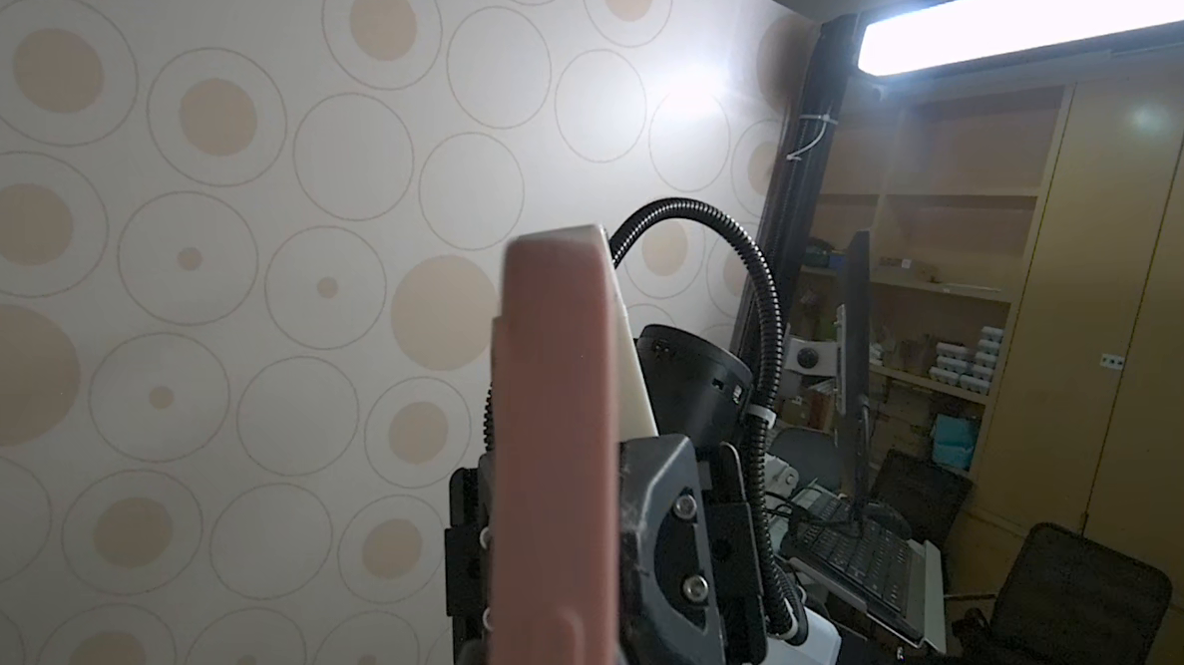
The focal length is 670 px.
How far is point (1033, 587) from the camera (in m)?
2.36
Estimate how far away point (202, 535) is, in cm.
59.0
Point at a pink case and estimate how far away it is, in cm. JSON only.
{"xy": [553, 360], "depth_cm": 6.6}
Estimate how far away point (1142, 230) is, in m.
2.79
